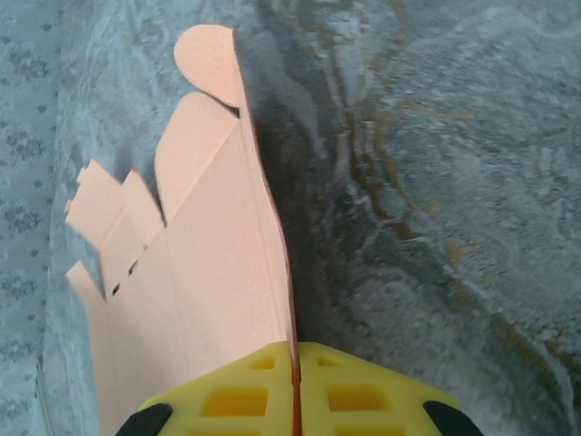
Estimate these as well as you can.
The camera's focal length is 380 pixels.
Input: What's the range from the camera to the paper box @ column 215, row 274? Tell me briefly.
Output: Looks like 17.7 centimetres.
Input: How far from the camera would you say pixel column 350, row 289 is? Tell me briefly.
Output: 12.3 centimetres.
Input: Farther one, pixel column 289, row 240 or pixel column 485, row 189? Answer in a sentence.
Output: Pixel column 289, row 240 is the more distant one.
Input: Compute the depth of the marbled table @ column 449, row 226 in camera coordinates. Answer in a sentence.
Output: The marbled table @ column 449, row 226 sits about 9.8 centimetres away.
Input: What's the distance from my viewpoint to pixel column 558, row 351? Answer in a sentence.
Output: It's about 7.9 centimetres away.
